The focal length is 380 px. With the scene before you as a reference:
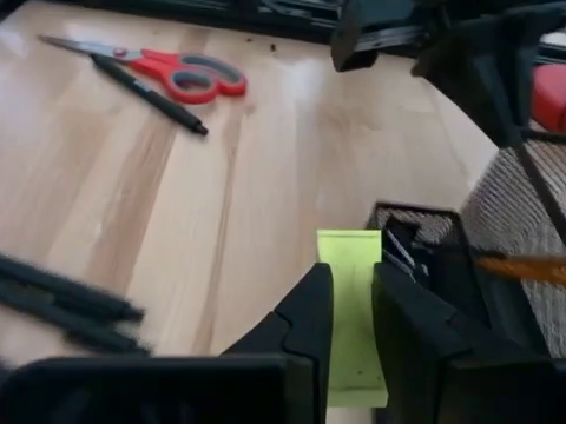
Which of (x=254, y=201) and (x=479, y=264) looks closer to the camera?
(x=479, y=264)

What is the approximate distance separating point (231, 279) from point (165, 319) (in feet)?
0.128

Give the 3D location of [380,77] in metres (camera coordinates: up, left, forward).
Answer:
(0.138, -0.099, 0.381)

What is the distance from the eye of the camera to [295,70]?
1.209ft

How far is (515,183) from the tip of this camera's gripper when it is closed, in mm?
110

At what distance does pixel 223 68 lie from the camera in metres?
0.339

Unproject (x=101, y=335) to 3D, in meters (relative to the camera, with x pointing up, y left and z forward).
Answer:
(-0.056, 0.082, 0.179)

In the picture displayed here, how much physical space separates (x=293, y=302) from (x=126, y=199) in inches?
7.50

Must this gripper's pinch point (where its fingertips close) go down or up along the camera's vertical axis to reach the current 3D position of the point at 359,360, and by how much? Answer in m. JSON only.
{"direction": "down", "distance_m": 0.018}

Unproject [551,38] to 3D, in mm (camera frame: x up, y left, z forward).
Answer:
(240, -370, 494)

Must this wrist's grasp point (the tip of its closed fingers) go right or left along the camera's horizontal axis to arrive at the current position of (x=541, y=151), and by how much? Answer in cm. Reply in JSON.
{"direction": "right", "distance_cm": 10.4}

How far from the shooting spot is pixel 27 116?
0.278 metres

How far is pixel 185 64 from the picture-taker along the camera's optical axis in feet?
1.089

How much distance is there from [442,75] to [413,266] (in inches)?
4.79

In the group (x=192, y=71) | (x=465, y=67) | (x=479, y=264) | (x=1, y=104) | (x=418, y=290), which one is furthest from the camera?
(x=192, y=71)

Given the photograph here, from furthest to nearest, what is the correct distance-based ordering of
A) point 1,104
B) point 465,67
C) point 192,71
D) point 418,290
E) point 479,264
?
1. point 192,71
2. point 1,104
3. point 465,67
4. point 479,264
5. point 418,290

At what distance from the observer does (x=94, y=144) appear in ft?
0.879

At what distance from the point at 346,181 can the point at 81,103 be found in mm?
206

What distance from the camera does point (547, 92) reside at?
0.366m

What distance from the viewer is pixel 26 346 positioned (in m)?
0.179

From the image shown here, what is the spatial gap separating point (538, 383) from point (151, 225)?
220 mm

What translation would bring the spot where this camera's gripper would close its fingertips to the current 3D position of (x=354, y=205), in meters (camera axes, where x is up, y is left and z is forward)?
(0.023, -0.030, 0.151)

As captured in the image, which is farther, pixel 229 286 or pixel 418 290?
pixel 229 286

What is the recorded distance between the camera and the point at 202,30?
1.297 ft

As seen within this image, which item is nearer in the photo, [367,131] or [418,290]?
[418,290]

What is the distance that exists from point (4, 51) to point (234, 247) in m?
0.269

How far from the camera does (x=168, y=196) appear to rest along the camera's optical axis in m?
0.245
